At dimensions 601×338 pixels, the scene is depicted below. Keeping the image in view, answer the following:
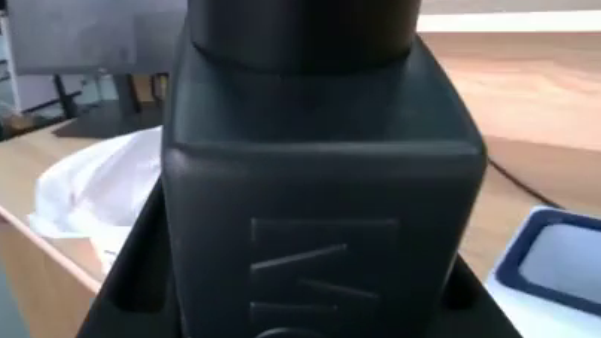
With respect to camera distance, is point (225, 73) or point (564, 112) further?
point (564, 112)

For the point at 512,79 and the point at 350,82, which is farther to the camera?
the point at 512,79

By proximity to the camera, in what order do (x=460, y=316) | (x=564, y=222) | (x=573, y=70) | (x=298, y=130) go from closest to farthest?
1. (x=298, y=130)
2. (x=460, y=316)
3. (x=564, y=222)
4. (x=573, y=70)

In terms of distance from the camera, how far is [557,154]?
61.9cm

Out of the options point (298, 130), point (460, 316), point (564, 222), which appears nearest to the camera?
point (298, 130)

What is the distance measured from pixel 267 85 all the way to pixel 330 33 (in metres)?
0.01

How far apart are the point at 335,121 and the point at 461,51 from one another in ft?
2.19

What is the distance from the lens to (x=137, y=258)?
0.286ft

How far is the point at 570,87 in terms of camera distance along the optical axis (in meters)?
0.61

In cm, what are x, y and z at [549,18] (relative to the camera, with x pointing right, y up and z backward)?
(23.9, 14.5, -50.8)

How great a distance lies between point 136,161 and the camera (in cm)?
59.4

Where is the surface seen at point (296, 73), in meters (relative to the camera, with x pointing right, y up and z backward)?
(-0.001, 0.012, -0.064)

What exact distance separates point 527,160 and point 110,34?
0.73m

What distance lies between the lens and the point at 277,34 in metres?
0.06

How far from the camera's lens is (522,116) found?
2.156 ft

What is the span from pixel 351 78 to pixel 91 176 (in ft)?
1.80

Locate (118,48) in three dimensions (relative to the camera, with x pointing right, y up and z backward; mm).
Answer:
(-341, 226, -892)

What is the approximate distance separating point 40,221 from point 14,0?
0.75 metres

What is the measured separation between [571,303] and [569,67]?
0.39 m

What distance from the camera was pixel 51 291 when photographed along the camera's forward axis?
1.03m

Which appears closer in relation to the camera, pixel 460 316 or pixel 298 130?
pixel 298 130

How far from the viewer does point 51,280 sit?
40.25 inches

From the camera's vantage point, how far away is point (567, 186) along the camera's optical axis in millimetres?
548
